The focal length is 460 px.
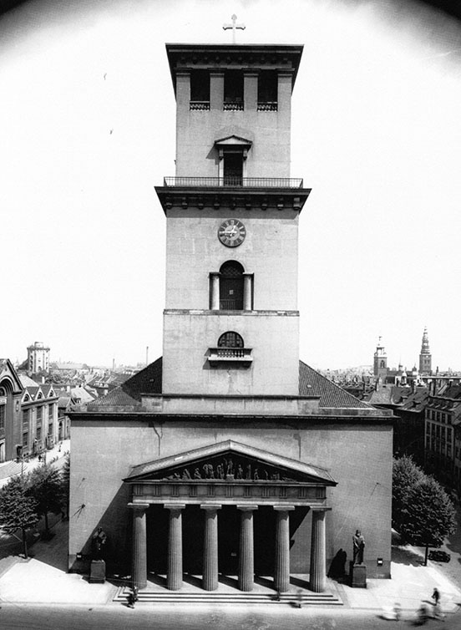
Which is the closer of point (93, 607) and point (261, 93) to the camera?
point (93, 607)

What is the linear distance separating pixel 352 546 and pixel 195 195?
2271 centimetres

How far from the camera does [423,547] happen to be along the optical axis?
32.7m

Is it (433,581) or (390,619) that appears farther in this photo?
(433,581)

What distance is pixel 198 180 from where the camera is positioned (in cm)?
2847

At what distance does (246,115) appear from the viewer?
94.0 ft

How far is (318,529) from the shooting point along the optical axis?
24891 mm

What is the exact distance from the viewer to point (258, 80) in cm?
2892

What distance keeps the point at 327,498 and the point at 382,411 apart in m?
6.09

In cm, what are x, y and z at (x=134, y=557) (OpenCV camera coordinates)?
(-520, 1309, 2503)

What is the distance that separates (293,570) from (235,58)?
30530 millimetres

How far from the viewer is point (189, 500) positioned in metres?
24.8

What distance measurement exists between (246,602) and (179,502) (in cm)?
598

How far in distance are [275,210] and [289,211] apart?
0.87 m

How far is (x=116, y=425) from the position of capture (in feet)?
90.1

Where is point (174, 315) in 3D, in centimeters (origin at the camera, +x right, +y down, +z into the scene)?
(-342, 3, 2812)

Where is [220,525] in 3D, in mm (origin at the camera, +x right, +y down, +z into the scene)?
(-610, 12316, 27094)

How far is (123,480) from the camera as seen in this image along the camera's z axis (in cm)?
2548

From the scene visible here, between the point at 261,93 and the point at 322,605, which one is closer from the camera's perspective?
the point at 322,605

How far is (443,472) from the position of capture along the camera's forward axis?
5359 cm

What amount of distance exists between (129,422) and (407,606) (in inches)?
700
